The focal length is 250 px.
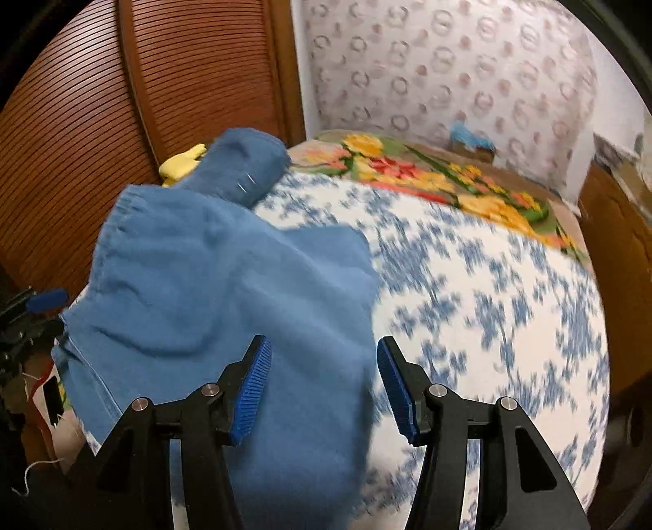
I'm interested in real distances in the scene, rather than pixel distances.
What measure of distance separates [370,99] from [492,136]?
0.97 m

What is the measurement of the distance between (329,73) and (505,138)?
1.45 metres

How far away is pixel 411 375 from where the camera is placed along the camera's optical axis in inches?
3.58

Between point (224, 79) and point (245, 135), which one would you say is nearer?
point (245, 135)

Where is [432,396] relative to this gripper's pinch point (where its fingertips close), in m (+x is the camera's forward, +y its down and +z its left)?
(-0.053, 0.003, -0.036)

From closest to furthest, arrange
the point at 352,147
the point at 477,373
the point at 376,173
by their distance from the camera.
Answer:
the point at 477,373 < the point at 376,173 < the point at 352,147

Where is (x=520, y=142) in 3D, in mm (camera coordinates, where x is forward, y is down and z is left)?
(1222, -978, -1389)

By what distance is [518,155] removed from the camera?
129.1cm

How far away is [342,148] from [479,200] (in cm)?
69.4

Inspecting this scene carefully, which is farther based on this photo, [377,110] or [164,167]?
[377,110]

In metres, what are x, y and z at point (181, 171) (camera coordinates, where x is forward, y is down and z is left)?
(0.672, -0.347, 0.454)

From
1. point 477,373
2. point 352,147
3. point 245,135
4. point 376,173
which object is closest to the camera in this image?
point 477,373

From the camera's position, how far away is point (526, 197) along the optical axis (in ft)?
2.93

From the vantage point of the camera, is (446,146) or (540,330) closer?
(540,330)

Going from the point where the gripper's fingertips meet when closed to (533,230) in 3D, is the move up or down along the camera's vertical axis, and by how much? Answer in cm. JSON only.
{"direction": "up", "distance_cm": 23.1}

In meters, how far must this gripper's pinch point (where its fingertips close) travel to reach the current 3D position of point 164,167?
0.87

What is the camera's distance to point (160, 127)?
0.62m

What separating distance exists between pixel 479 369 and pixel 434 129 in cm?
194.4

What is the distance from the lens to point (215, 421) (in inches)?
2.67

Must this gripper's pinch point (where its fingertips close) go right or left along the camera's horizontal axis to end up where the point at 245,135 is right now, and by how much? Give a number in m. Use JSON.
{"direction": "left", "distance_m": 0.131}

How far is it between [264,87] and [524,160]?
1765 mm

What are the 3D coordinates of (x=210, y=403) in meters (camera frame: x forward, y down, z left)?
(0.072, 0.040, 0.038)

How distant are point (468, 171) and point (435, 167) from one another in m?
0.18

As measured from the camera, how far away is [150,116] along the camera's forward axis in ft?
1.86

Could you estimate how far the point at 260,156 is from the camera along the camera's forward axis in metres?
0.35

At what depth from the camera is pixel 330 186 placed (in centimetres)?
37.9

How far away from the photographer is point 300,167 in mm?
1031
